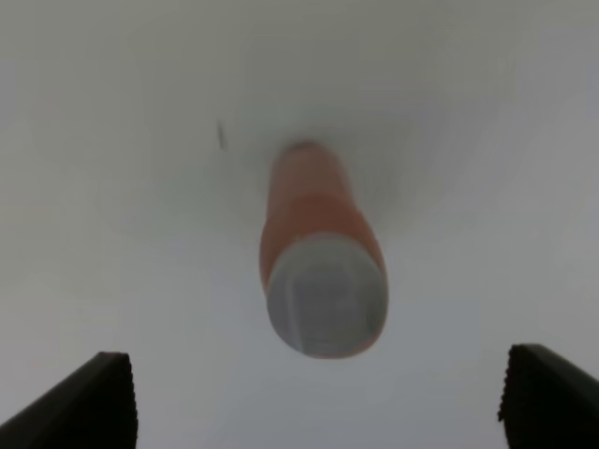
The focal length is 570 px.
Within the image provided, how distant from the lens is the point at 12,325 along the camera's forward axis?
0.823ft

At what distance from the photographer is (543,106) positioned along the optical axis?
228 mm

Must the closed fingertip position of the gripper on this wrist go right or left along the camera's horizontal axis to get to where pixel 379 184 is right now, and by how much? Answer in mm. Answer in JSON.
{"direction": "right", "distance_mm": 28}

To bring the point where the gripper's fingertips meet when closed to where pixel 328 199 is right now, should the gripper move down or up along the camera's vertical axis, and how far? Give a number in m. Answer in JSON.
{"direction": "up", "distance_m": 0.038}

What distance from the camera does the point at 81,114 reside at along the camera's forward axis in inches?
8.88

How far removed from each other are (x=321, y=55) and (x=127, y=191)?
0.096 metres

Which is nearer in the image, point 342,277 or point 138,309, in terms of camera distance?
point 342,277

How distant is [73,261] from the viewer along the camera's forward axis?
0.243 metres

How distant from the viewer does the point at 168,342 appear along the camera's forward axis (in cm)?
25.5

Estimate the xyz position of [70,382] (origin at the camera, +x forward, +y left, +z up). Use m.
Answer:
(0.104, 0.042, -0.028)

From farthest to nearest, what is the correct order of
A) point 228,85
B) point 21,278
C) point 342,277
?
point 21,278 → point 228,85 → point 342,277

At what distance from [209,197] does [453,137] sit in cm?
10.3

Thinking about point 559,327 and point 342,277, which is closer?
point 342,277

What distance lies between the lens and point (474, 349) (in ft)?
0.847

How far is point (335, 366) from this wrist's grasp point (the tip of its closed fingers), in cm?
14.0

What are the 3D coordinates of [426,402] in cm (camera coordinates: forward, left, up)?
(26.6, -5.7, -8.1)

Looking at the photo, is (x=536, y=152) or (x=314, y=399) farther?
(x=314, y=399)

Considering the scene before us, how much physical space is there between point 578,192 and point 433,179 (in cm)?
6.1

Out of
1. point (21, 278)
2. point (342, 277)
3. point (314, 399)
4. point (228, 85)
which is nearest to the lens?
point (342, 277)

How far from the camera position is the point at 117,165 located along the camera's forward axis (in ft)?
0.760

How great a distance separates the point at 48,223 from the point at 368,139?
0.137 m

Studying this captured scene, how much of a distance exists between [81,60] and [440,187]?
0.151 meters

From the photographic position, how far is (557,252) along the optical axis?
24.6 cm

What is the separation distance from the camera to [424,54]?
0.728ft

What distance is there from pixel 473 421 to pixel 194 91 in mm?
195

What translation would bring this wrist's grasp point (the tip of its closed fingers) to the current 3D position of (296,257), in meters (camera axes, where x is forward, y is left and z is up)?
(0.005, 0.005, 0.023)

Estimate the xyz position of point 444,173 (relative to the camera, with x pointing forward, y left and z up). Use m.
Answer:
(0.235, -0.058, 0.023)
